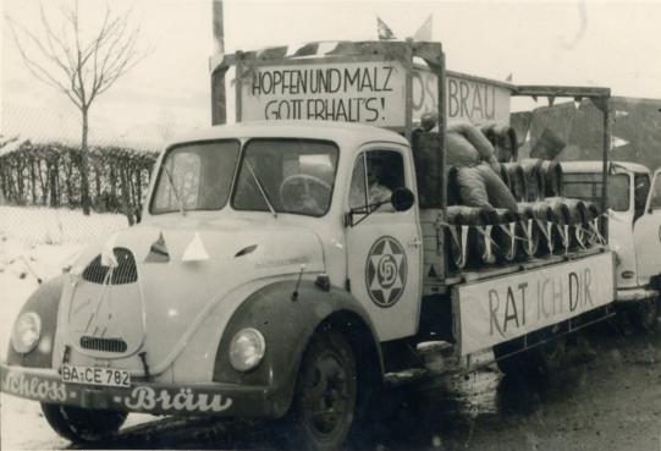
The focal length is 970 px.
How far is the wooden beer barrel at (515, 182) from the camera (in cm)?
893.0
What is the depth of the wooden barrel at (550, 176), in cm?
960.2
